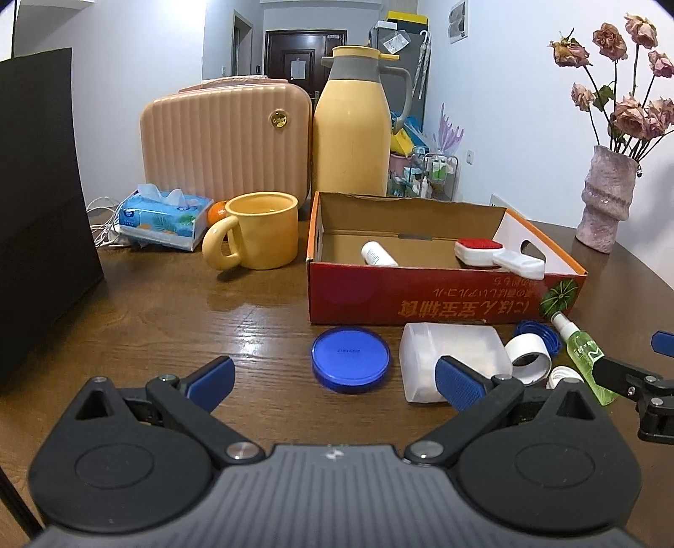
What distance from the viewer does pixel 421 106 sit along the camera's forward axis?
2620 mm

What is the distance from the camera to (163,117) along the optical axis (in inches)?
16.49

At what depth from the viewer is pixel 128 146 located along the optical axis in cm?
228.7

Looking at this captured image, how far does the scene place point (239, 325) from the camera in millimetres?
305

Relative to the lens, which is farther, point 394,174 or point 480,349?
point 394,174

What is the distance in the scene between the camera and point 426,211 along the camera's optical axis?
0.481 meters

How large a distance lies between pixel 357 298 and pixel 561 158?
1.148 metres

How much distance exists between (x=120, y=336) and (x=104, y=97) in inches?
125.90

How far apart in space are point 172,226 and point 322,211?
0.228m

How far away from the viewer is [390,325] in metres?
0.315

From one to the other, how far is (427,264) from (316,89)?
4.489 meters

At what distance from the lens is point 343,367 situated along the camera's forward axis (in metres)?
0.247

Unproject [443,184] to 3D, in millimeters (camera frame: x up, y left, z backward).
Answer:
(651, -717, -1949)

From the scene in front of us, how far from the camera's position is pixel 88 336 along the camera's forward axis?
264 millimetres

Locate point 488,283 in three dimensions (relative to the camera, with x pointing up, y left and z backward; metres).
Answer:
(-0.001, -0.150, -0.284)

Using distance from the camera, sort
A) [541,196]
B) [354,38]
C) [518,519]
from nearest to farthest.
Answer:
[518,519] < [541,196] < [354,38]

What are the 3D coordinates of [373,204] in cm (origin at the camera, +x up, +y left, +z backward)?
(11.9, -5.8, -47.3)

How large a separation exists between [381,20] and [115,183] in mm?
3787

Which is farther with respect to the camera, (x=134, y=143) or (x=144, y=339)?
(x=134, y=143)

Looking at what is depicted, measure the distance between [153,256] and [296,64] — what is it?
14.993 feet

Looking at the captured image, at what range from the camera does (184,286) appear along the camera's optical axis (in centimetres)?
35.7

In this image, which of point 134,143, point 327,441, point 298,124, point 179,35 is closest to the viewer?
point 327,441
